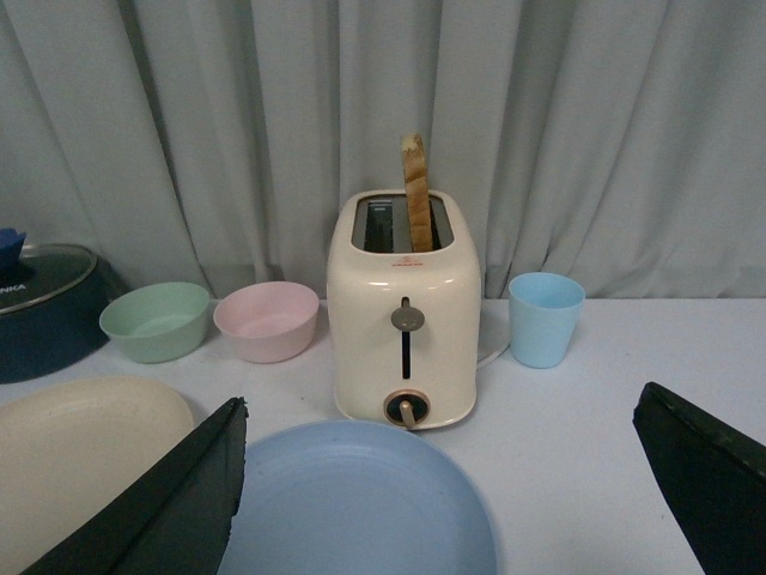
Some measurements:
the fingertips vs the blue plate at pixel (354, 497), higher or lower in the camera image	higher
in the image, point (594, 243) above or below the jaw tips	above
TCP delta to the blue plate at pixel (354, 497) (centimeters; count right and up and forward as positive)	[-3, -25, 16]
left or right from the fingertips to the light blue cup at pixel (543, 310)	right
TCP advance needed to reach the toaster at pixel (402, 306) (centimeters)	23
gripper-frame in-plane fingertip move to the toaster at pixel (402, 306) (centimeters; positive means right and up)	[1, -12]
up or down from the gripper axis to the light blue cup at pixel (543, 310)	down
